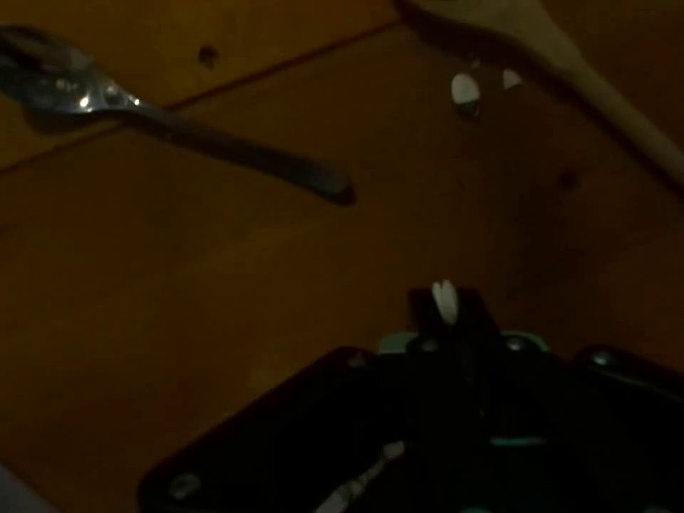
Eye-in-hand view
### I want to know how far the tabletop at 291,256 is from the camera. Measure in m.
Maybe 0.273 meters.

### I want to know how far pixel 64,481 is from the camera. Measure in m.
Maybe 0.282 meters.

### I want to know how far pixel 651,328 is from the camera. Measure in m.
Maybe 0.297 meters.

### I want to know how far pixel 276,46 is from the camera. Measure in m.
Maybe 0.252 meters.

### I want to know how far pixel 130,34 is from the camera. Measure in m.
Maybe 0.246 meters.

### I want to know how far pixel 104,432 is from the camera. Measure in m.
Maybe 0.280 meters.

